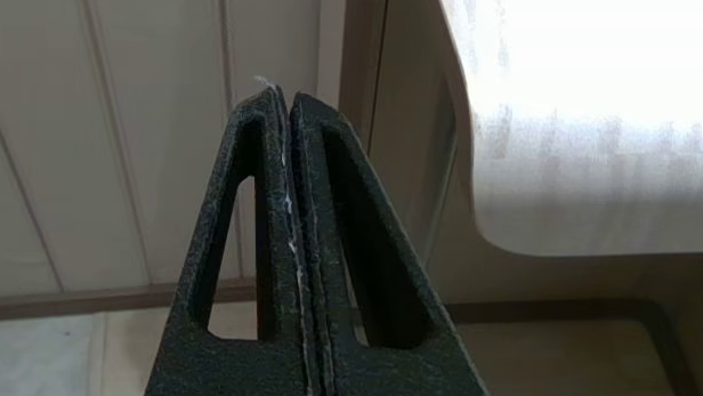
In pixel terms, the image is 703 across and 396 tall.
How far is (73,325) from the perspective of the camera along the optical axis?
1093 mm

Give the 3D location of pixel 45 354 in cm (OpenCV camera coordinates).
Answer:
(-46.0, 23.6, 106.8)

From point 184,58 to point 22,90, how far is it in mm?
176

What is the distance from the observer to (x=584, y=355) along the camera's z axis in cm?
115.5

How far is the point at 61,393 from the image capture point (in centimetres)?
104.0

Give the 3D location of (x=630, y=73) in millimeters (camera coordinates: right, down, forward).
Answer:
(111, -52, 319)

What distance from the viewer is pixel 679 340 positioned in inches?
45.75

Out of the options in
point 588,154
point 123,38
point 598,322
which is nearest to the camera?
point 588,154

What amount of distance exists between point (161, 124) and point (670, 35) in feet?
1.859

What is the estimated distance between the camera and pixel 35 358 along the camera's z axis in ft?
3.489

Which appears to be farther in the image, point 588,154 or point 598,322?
point 598,322

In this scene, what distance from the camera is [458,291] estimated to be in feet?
3.795

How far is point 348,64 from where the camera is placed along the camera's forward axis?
65.1 centimetres

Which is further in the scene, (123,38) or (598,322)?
(598,322)

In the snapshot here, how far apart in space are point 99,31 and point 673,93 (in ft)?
1.695

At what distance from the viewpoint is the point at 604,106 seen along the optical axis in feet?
1.013

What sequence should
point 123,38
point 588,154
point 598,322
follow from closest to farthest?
point 588,154 < point 123,38 < point 598,322

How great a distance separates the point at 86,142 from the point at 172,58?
16.5 centimetres

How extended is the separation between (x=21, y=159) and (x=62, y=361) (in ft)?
1.287

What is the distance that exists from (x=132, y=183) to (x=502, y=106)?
64.5cm

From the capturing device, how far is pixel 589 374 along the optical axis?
1137 mm

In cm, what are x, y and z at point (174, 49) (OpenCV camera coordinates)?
(-17.3, -14.5, 69.5)
